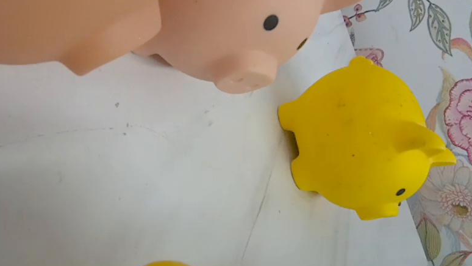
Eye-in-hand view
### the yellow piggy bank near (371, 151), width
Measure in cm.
about 10.7 centimeters

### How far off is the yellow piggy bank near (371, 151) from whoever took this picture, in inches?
about 11.7 inches

